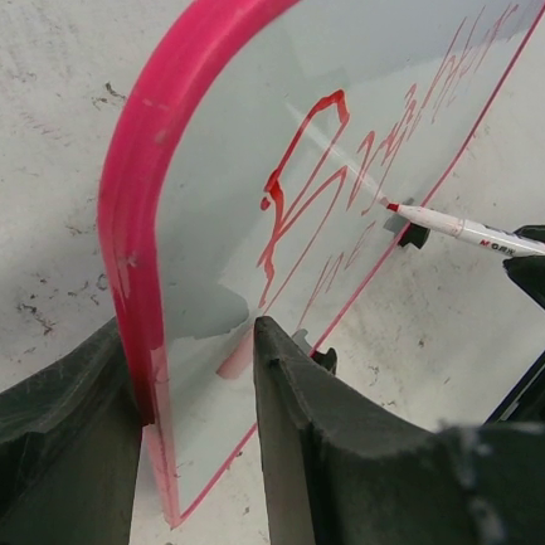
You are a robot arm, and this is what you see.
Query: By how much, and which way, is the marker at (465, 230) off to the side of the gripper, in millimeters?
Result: 114 millimeters to the right
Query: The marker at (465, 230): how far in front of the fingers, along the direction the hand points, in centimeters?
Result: 8.2 centimeters
